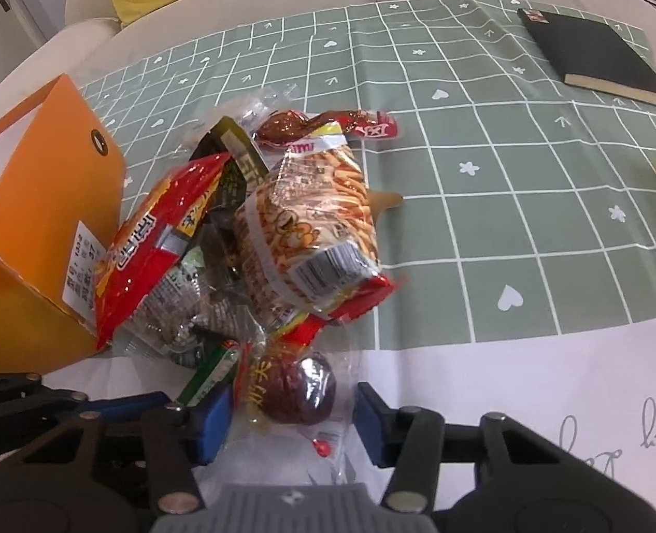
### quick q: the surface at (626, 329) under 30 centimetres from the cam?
yes

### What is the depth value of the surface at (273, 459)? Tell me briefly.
Maybe 15.8 centimetres.

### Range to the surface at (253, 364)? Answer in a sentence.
It's 13.1 centimetres away.

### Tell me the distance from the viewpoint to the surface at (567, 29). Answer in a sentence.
The depth is 34.1 centimetres.

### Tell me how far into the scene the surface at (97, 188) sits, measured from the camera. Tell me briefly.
26.1 centimetres.

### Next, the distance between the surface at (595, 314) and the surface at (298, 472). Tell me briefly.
Best guess: 16.8 centimetres.

